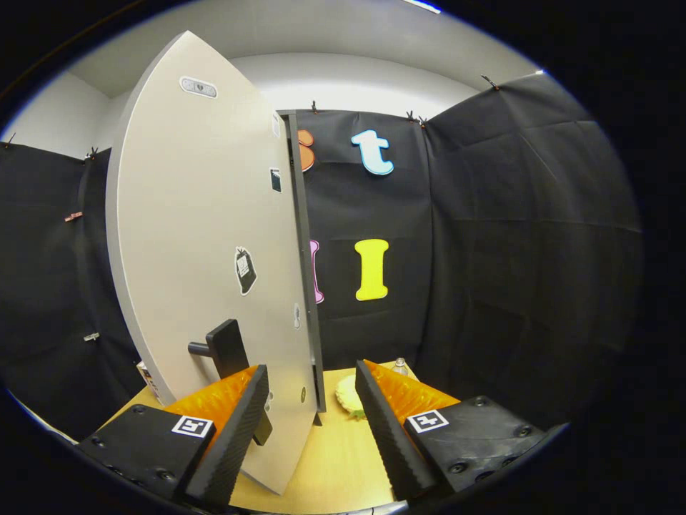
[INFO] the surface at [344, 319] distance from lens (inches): 40.0
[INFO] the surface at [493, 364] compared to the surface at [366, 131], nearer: surface at [493, 364]
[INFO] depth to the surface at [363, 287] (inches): 40.0
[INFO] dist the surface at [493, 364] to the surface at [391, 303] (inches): 22.6
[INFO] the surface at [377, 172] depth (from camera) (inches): 38.2
